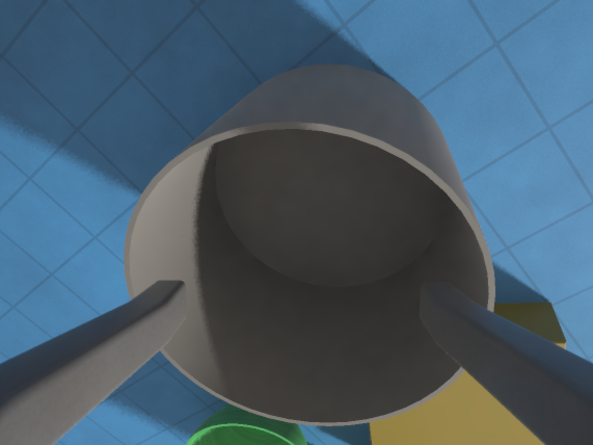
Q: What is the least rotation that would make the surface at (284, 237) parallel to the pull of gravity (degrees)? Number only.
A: 90
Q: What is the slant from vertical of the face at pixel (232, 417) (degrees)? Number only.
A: 15
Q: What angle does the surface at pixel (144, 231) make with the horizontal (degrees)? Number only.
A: 87
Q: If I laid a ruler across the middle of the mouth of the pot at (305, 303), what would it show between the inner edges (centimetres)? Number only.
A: 12.6
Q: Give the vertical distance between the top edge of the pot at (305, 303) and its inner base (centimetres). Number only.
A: 8.8
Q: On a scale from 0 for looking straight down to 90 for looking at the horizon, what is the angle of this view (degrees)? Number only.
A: 31
